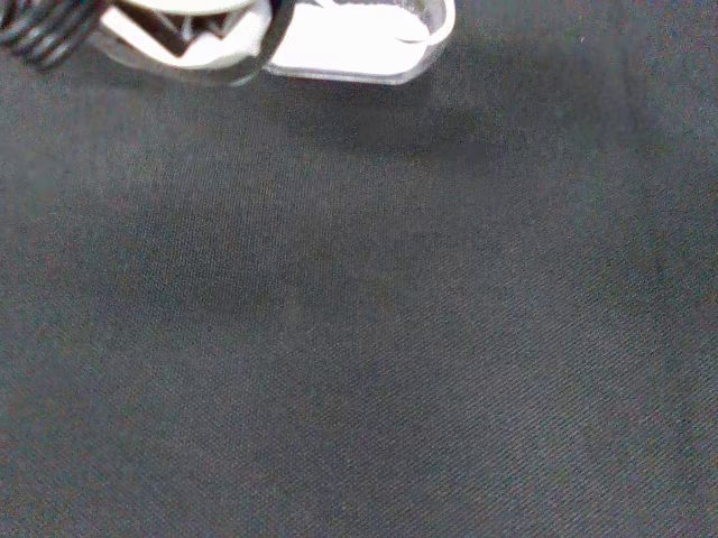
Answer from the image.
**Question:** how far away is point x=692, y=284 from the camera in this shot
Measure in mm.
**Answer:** 163mm or so.

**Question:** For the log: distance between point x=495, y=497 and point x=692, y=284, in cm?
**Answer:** Roughly 7.1cm.

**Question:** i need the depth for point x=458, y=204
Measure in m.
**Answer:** It's 0.169m away.

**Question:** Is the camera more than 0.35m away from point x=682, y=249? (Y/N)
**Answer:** N

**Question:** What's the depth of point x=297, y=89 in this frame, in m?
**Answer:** Looks like 0.181m.

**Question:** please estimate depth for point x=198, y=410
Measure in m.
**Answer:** It's 0.143m away.

